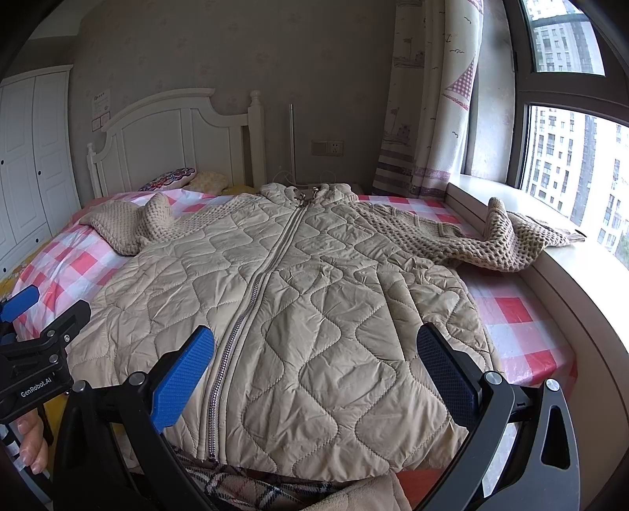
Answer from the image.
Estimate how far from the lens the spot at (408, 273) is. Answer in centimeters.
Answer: The camera is separated from the spot at (408, 273) by 30.2 cm.
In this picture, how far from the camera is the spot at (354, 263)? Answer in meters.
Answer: From the viewpoint of this photo, the spot at (354, 263) is 0.328 m away.
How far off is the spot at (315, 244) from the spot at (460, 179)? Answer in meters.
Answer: The direct distance between the spot at (460, 179) and the spot at (315, 244) works out to 0.623 m.
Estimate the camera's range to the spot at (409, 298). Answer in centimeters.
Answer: The estimated depth of the spot at (409, 298) from the camera is 25.2 cm.
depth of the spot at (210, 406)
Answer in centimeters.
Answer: From the lens, the spot at (210, 406) is about 16.6 cm away.
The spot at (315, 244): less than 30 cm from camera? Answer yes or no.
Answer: No
